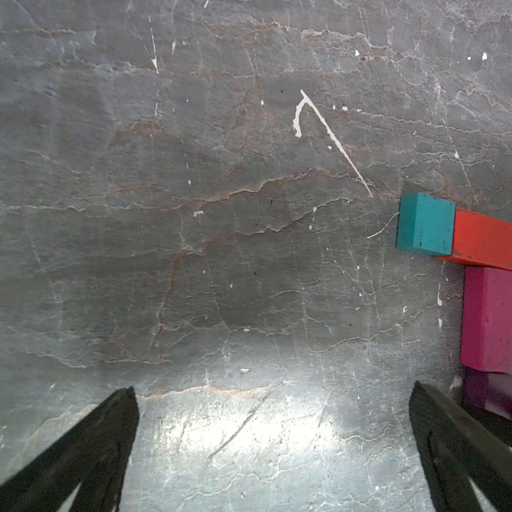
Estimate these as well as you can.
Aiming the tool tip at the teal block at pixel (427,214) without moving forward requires 9 cm right and 3 cm up.
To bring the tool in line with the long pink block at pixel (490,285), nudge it right.
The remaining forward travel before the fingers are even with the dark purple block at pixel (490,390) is 6 cm.
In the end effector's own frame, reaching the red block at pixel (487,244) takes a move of 13 cm right, 1 cm up and 10 cm forward.
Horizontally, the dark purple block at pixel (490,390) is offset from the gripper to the right.
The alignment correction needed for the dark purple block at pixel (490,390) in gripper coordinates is 13 cm right and 7 cm down.
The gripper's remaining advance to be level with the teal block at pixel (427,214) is 9 cm.
